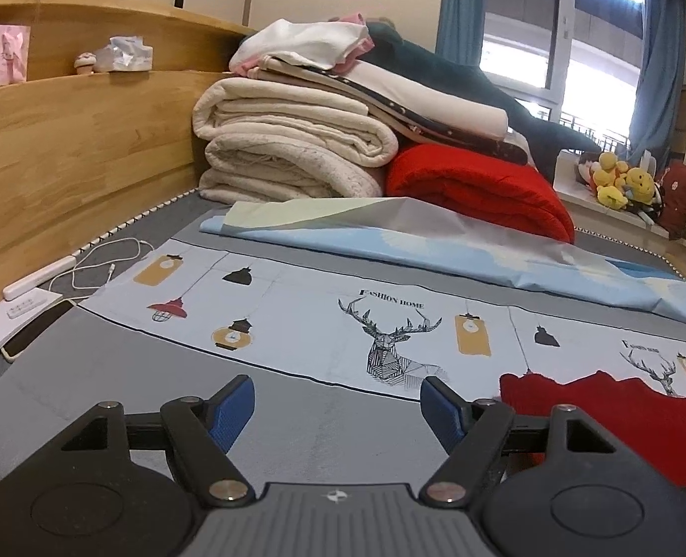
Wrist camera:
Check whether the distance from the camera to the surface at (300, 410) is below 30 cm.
No.

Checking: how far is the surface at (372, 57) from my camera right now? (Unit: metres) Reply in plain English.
The surface at (372, 57) sits 0.995 m from the camera.

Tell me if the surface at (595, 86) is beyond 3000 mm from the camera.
No.

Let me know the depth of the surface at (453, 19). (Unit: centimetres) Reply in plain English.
The z-distance from the camera to the surface at (453, 19) is 154.6 cm.

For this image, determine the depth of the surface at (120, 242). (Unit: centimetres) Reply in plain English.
The surface at (120, 242) lies at roughly 75.0 cm from the camera.

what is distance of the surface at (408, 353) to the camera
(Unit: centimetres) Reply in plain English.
The surface at (408, 353) is at a depth of 56.5 cm.

